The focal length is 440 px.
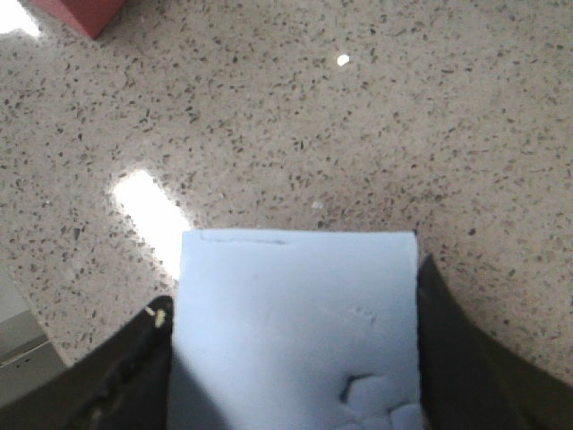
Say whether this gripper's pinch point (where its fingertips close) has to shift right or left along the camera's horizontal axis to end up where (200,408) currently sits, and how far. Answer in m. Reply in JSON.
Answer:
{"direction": "left", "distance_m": 0.022}

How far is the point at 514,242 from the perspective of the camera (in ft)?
0.55

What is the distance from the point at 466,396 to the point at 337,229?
0.08 m

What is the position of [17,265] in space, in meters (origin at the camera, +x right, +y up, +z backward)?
(-0.103, -0.023, -0.171)

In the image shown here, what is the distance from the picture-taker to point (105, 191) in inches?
6.92

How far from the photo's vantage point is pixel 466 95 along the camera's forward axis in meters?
0.18

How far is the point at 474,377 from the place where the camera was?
91mm

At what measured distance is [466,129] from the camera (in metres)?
0.18

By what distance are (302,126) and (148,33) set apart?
0.253ft

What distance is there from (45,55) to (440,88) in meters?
0.17

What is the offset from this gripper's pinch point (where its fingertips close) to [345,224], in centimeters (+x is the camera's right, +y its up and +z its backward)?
(2.1, 2.4, -5.4)

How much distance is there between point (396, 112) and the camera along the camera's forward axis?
0.18 metres

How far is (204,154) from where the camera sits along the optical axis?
6.99 inches

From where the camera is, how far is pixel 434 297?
108 mm

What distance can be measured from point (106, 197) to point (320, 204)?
0.09 m

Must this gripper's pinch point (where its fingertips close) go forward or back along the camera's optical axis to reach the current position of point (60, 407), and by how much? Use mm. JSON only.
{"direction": "back", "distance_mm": 44}

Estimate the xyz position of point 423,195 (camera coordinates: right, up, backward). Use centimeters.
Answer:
(5.4, 0.3, -17.2)

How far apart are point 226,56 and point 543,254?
0.482 ft

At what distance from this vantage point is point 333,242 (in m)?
0.11

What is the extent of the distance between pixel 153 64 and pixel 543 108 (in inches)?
6.28

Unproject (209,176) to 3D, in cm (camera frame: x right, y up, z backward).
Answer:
(-3.0, 1.1, -17.6)

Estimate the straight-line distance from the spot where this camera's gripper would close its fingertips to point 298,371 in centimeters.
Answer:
1.5
